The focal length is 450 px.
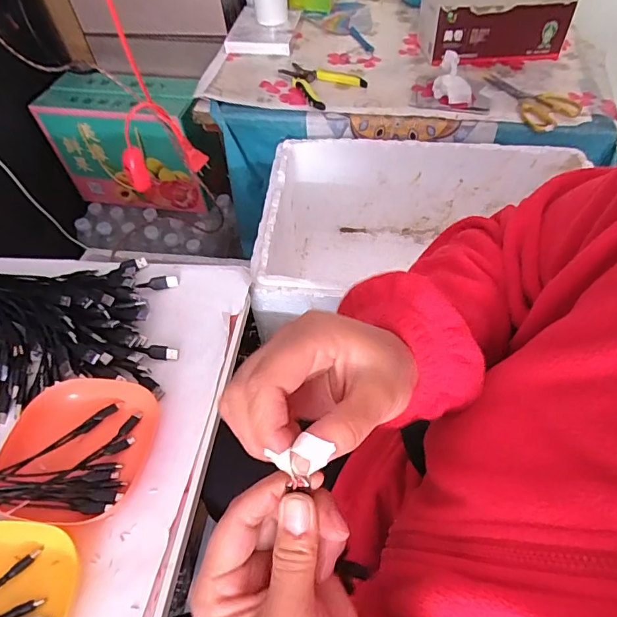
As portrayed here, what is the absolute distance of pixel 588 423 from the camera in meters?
0.20

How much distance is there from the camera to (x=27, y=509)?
0.40 metres

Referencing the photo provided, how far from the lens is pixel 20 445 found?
444mm

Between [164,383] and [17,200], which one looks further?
[17,200]

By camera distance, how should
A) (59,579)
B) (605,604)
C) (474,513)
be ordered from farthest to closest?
(59,579), (474,513), (605,604)

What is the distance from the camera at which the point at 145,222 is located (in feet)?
3.63

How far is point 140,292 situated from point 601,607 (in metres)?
0.54

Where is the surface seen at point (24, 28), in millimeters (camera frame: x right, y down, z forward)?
(-530, -521, 936)

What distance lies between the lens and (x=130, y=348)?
1.642ft

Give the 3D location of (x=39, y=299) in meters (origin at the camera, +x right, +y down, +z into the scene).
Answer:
(-0.309, -0.007, 0.547)

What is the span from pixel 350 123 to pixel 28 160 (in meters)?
0.68

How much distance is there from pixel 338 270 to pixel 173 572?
61.6cm

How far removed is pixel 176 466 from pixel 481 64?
2.853 ft

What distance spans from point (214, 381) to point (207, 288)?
141mm

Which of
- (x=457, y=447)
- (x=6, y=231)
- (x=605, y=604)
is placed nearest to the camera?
(x=605, y=604)

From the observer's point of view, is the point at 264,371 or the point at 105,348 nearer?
the point at 264,371

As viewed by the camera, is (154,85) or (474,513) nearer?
(474,513)

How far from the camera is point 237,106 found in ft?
2.65

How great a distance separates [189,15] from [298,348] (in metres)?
0.97

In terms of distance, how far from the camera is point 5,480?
410 mm

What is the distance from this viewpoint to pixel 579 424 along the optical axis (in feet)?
0.67

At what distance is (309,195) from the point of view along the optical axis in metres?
0.87

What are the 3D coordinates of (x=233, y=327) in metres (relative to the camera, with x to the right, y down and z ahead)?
(-0.086, 0.026, 0.539)
